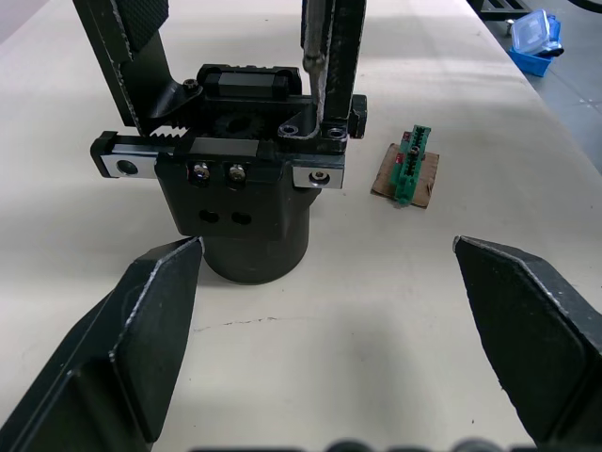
**Question:** Give me the direct distance from pixel (467, 145) to pixel (261, 185). Report lengths in inches. A rough figure will do. Just the number.
**Answer:** 6

**Question:** Give me the direct distance from pixel (209, 426) to pixel (328, 334). Report lengths in inches. A rough figure will do. Just the number.
**Answer:** 2

**Question:** Give me the direct distance from pixel (433, 93) to pixel (183, 247). Report lengths in inches. A rough figure will do. Just the number.
**Answer:** 8

**Question:** quick q: pixel (433, 93) farther from cam than pixel (209, 426)? Write 1 for yes and 0 for no.
**Answer:** 1

**Question:** Let me know whether pixel (467, 145) is farther from the camera than 15 inches. Write 1 for yes and 0 for no.
**Answer:** 0

